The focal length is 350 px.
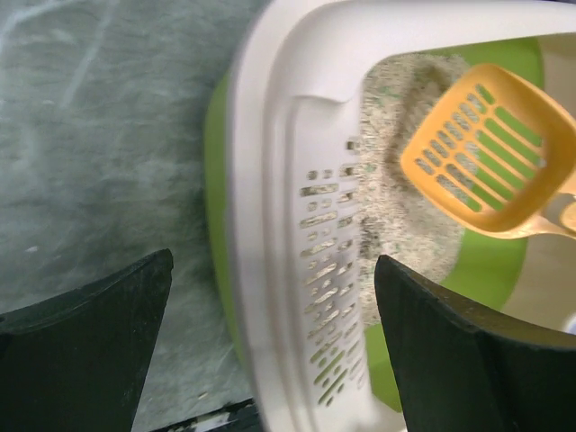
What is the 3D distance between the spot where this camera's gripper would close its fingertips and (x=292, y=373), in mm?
55

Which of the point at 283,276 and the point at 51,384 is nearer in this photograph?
the point at 51,384

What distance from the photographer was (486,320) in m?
0.079

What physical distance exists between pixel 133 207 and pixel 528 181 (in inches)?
10.87

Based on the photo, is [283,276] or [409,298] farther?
[283,276]

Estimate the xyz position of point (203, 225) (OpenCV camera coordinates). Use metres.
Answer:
(-0.052, 0.004, 0.219)

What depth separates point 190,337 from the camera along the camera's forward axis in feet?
0.745

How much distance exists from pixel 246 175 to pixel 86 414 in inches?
3.38

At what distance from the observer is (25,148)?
15.6 centimetres

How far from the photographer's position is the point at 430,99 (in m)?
0.331

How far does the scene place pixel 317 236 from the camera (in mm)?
154

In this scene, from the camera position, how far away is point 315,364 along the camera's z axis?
6.57 inches

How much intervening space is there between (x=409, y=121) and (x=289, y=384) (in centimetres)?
24.6

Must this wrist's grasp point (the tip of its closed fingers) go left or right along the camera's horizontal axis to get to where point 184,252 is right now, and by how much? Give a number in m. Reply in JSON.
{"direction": "left", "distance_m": 0.056}

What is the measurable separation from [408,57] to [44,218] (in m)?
0.291

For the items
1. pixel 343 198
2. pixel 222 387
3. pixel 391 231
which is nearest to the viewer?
pixel 343 198

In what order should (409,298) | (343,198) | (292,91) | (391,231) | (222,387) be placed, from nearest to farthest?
(409,298) < (292,91) < (343,198) < (222,387) < (391,231)

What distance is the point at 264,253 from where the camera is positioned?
14.1 cm

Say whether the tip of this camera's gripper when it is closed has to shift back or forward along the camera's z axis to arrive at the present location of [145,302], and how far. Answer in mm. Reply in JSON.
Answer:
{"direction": "back", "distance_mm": 28}

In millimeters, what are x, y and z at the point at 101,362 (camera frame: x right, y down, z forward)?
(-50, 39, 94)

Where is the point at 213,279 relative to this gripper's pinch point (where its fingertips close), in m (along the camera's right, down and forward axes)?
(-0.042, 0.022, 0.082)

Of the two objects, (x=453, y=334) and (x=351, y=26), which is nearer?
(x=453, y=334)

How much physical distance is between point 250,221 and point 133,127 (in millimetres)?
95

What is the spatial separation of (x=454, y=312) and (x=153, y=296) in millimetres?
100

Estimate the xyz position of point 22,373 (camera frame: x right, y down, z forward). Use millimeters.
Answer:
(-50, 29, 66)

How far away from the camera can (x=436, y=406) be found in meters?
0.087

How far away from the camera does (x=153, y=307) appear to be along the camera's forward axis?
129 millimetres
